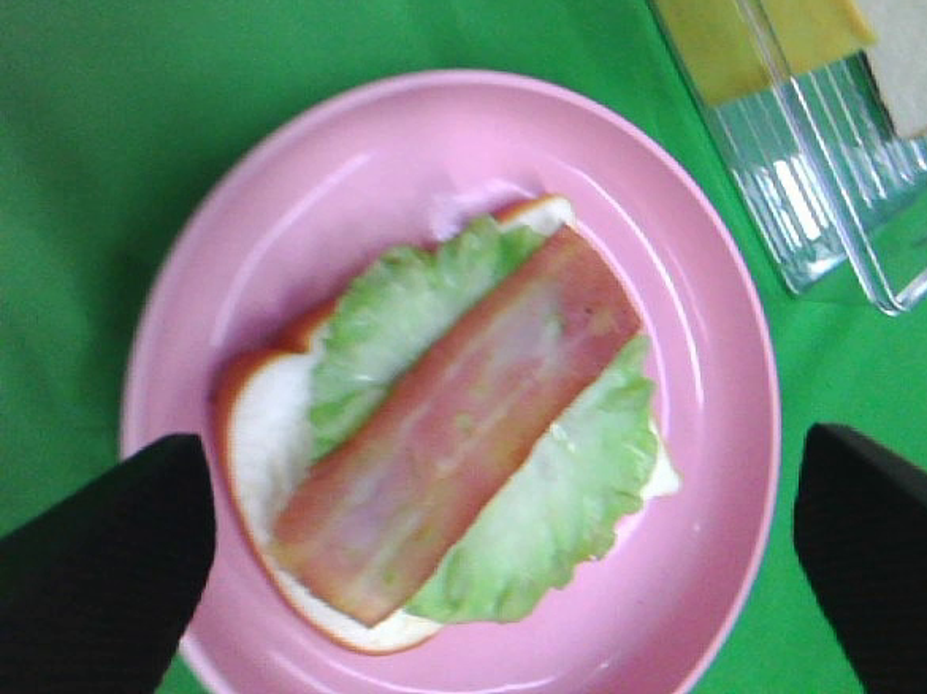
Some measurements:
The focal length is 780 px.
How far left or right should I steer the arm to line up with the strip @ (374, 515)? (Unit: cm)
3.3cm left.

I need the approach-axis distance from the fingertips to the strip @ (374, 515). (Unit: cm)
Around 7.1cm.

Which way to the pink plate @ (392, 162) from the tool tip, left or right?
Left.

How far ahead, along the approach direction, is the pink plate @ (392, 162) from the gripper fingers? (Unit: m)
Around 0.133m.

